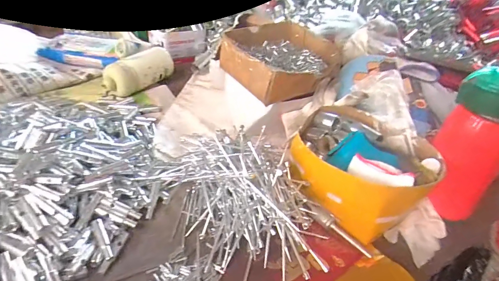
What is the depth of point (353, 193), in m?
0.364
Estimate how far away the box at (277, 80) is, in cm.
51.1
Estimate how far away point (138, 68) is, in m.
0.573
